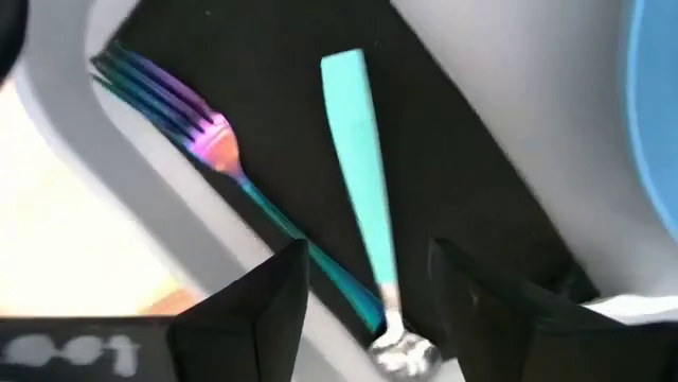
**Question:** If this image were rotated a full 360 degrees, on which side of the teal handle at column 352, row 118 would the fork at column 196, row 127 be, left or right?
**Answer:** left

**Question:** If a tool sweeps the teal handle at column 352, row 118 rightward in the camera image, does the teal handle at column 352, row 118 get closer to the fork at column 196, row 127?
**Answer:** no

